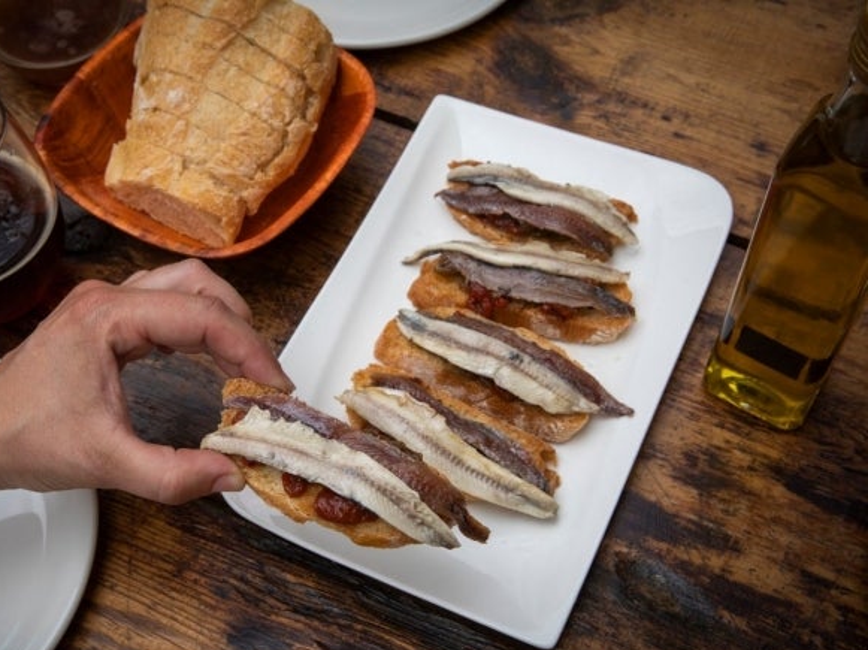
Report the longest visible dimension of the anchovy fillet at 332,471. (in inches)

Best guess, 4.4in.

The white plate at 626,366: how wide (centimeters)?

About 17.9cm across.

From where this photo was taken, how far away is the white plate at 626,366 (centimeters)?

Estimated at 74.4cm.

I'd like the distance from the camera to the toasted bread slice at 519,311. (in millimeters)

The toasted bread slice at 519,311 sits about 765mm away.

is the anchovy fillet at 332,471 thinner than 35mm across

yes

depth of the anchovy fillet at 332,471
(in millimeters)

Roughly 644mm from the viewpoint.

